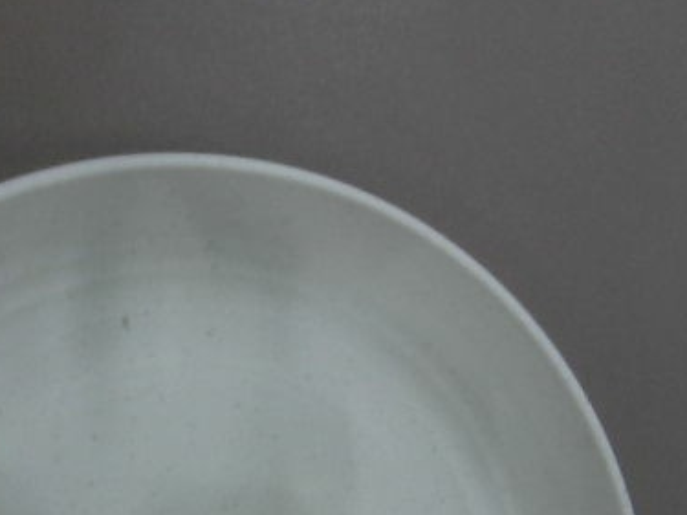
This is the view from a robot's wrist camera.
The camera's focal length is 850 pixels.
Estimate the camera's range to the surface at column 409, row 41.
(a) 50 cm
(b) 10 cm
(c) 109 cm
(d) 23 cm
(d) 23 cm

what is distance of the surface at column 292, row 374 to the camera
(a) 11 cm
(b) 20 cm
(b) 20 cm

Estimate the camera's range to the plate at column 110, row 433.
(a) 11 cm
(b) 18 cm
(b) 18 cm

Along the viewing direction, how far away is the surface at column 449, row 70?
(a) 14 cm
(b) 23 cm
(b) 23 cm

I'd like to know which is nearer the camera: the surface at column 642, row 48 or the surface at column 248, row 299.
(a) the surface at column 248, row 299
(b) the surface at column 642, row 48
(a) the surface at column 248, row 299

Quick one: depth of the surface at column 294, row 402?
(a) 20 cm
(b) 28 cm
(a) 20 cm

